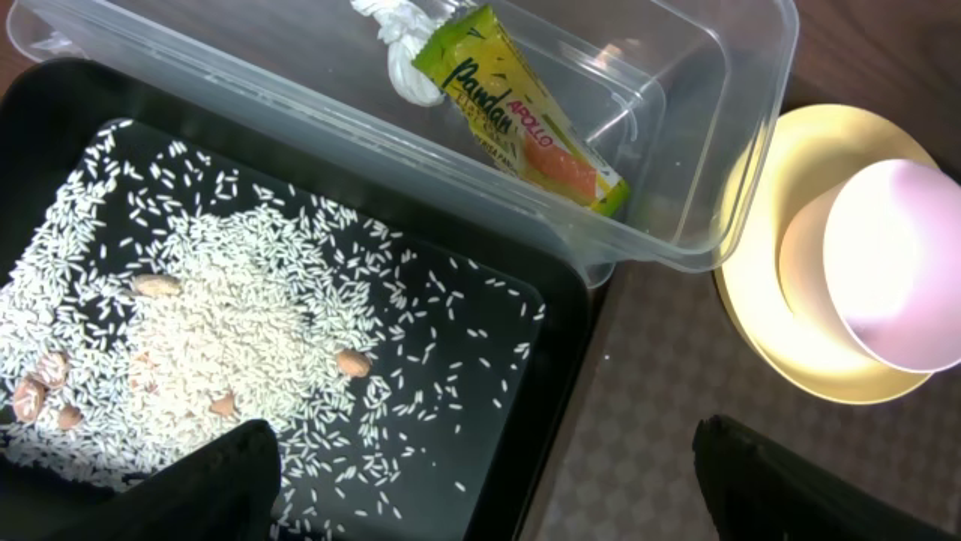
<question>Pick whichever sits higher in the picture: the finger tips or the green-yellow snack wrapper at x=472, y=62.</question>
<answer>The green-yellow snack wrapper at x=472, y=62.</answer>
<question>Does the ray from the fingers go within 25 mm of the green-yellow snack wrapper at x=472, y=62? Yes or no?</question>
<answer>No.</answer>
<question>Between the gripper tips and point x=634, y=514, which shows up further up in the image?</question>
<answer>The gripper tips.</answer>
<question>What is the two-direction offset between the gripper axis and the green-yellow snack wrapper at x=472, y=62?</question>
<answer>5 mm left, 59 mm up.</answer>
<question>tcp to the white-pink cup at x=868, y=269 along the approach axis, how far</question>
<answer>196 mm.</answer>
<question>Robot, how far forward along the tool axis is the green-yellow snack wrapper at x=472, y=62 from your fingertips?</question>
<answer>182 mm.</answer>
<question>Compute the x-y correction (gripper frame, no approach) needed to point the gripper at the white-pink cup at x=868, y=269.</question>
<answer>237 mm right, 58 mm down.</answer>
